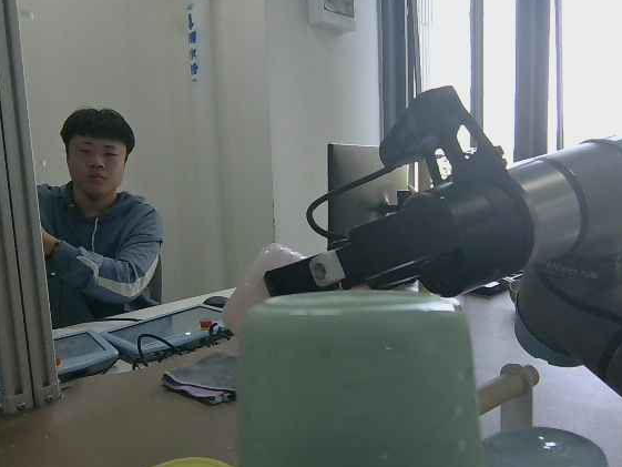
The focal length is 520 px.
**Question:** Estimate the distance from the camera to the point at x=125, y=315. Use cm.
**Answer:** about 142 centimetres

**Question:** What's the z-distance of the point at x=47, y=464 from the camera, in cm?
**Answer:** about 53 centimetres

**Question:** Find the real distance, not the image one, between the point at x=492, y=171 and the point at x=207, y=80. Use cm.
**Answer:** about 259 centimetres

